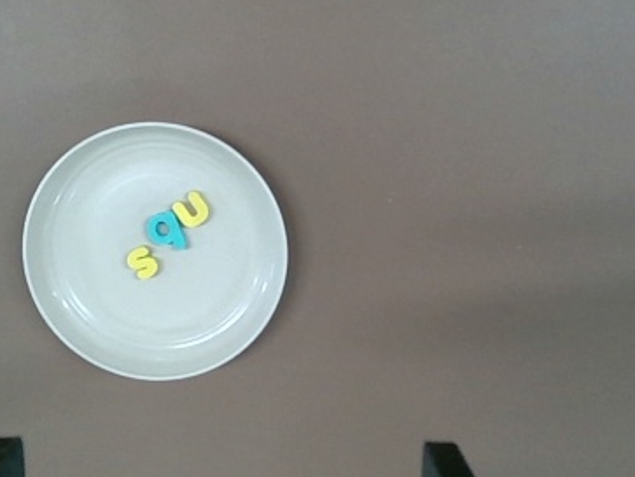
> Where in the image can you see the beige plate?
(69, 296)
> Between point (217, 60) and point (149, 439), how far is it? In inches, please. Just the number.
12.3
